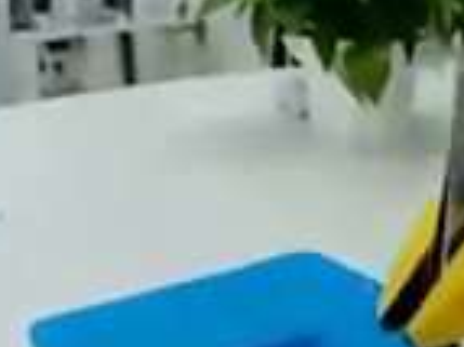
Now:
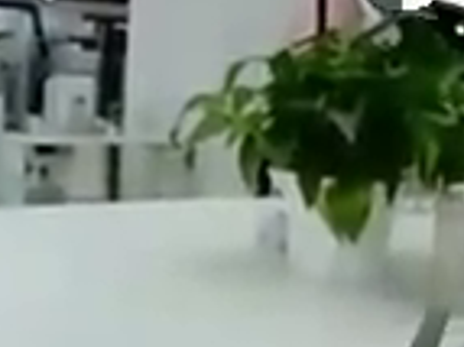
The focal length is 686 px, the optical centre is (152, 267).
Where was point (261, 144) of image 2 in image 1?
[272, 11]
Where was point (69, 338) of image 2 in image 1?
[95, 222]
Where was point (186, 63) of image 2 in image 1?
out of view
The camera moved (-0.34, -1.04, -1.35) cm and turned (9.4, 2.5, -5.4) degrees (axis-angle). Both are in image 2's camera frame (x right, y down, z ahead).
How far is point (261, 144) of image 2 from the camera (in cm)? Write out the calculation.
Same point in image 1: (272, 11)
Lens distortion: too large to triangulate
Depth by eye ~ 80.9 cm
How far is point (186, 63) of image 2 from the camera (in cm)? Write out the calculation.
Same point in image 1: out of view, so can't triangulate
Depth by eye ~ 343.5 cm
